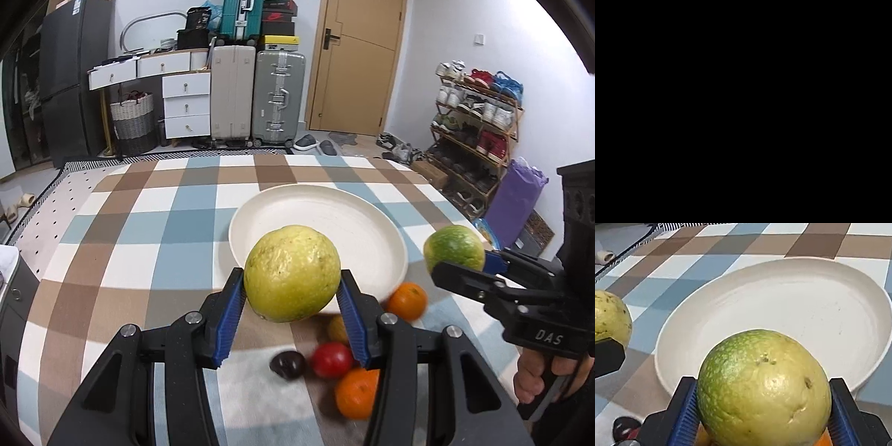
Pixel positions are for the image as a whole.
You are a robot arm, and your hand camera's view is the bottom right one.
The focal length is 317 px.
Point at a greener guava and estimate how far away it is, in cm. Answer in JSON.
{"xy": [763, 397], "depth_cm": 8.9}
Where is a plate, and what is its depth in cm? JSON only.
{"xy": [815, 304], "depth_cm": 29.0}
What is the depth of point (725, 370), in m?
0.10
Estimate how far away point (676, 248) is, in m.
0.50
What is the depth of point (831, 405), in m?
0.10
